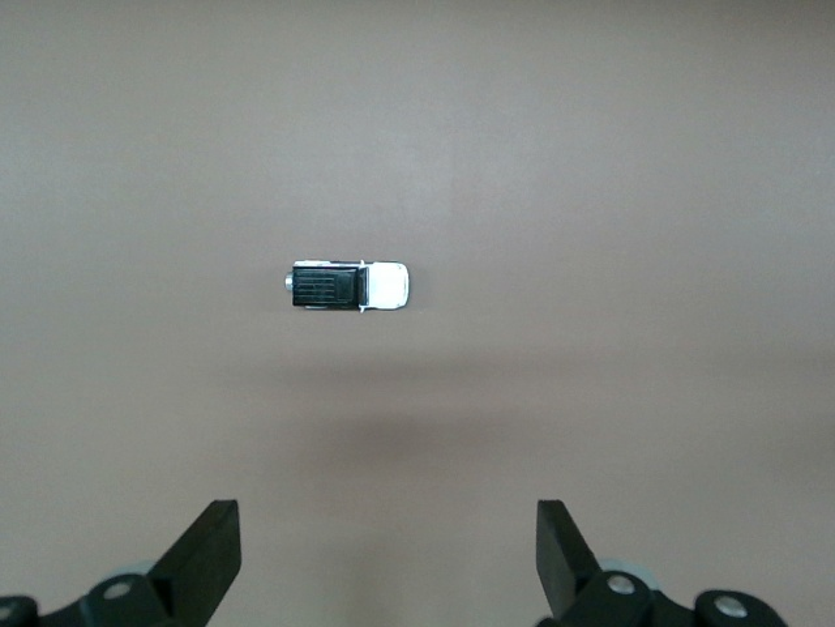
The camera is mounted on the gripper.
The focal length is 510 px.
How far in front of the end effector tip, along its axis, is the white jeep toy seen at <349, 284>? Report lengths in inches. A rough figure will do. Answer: It's 15 in.
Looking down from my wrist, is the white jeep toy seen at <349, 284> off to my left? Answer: yes
